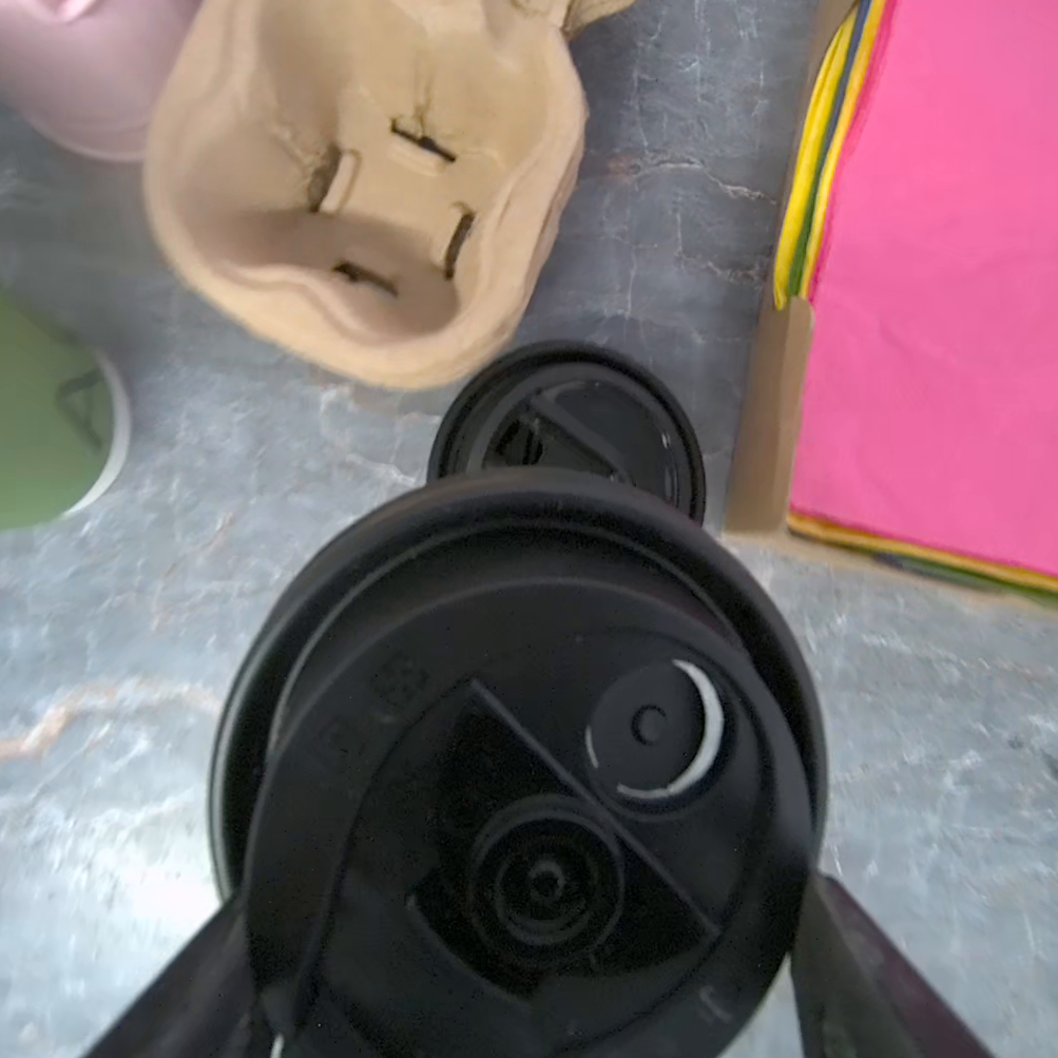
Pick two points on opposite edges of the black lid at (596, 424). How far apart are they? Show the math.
Physical size ≈ 7.6 cm
Opposite edges: (452, 403), (696, 440)
Size in the image = √((696 − 452)² + (440 − 403)²) = 247 px
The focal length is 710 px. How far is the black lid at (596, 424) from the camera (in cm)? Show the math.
Depth = focal length × physical size ÷ size in the image = 710 × 7.6 ÷ 247 = 21.8 cm
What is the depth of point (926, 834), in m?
0.244
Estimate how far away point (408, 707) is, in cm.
8.6
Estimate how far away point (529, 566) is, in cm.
8.8
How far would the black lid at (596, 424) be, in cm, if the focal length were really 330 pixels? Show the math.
Depth = focal length × physical size ÷ size in the image = 330 × 7.6 ÷ 247 = 10.2 cm
